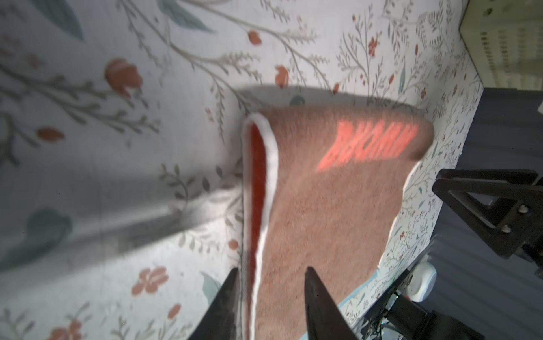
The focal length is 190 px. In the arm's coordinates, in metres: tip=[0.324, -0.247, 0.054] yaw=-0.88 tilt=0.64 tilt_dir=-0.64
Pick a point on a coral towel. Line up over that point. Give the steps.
Coral towel: pixel (331, 161)
Spot straight below the gripper: (232, 235)
Offset right in the image ≈ 0.079 m
Offset up in the image ≈ 0.038 m
Image right, in the arm's axes = (cos(yaw), sin(yaw)) = (cos(-0.88), sin(-0.88)) = (0.637, -0.771)
Image up, in the arm's axes = (-sin(yaw), cos(yaw)) = (0.771, 0.637)
Move = offset right × image right + offset up × image up = 0.079 × (0.637, -0.771) + 0.038 × (0.771, 0.637) = (0.080, -0.037) m
New position = tip + move = (0.324, -0.247) + (0.080, -0.037) = (0.404, -0.284) m
Length of the move = √(0.080² + (-0.037)²) = 0.088 m
Already lined up (within 0.02 m)? 0.088 ≥ 0.02, so no
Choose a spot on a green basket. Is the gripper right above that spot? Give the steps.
Green basket: pixel (493, 41)
Spot straight below the gripper: (232, 235)
Offset right in the image ≈ 0.355 m
Offset up in the image ≈ 0.149 m
Image right, in the arm's axes = (cos(yaw), sin(yaw)) = (cos(-0.88), sin(-0.88)) = (0.637, -0.771)
Image up, in the arm's axes = (-sin(yaw), cos(yaw)) = (0.771, 0.637)
Move = offset right × image right + offset up × image up = 0.355 × (0.637, -0.771) + 0.149 × (0.771, 0.637) = (0.341, -0.179) m
New position = tip + move = (0.324, -0.247) + (0.341, -0.179) = (0.665, -0.426) m
Length of the move = √(0.341² + (-0.179)²) = 0.385 m
Lined up (within 0.02 m)? 0.385 ≥ 0.02, so no
